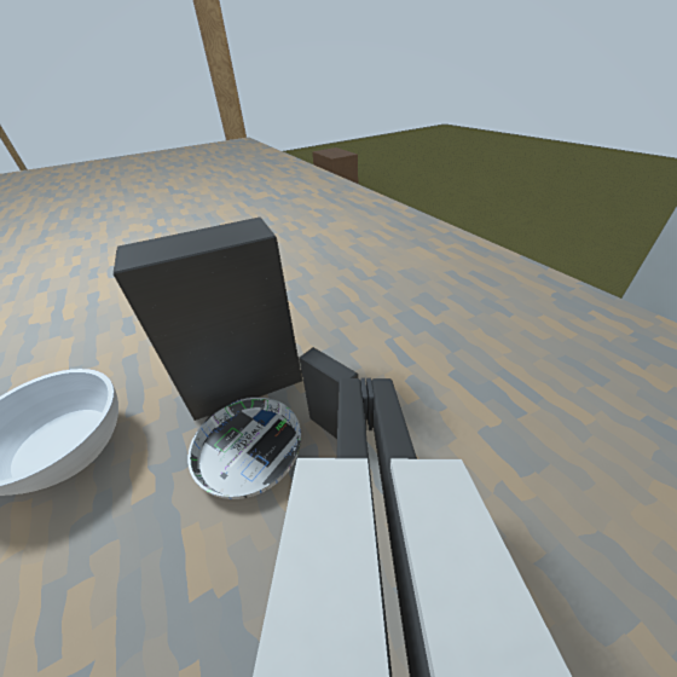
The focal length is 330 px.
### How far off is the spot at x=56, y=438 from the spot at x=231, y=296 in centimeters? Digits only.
16

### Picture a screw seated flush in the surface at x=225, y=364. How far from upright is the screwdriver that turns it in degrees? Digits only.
90

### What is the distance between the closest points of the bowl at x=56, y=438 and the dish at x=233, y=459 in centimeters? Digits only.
5

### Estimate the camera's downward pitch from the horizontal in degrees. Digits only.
40

